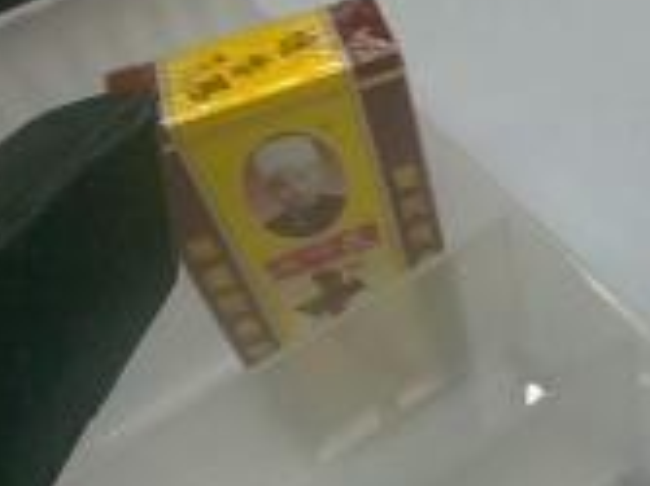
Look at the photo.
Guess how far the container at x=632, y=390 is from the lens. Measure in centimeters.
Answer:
19.6 centimeters
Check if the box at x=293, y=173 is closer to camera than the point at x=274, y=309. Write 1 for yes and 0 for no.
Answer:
1
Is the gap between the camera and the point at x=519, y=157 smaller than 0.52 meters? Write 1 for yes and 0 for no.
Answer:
1
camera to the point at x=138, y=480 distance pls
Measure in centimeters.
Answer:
21.3 centimeters
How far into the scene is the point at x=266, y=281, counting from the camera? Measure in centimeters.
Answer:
20.7 centimeters
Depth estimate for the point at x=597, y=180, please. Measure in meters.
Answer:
0.294 meters
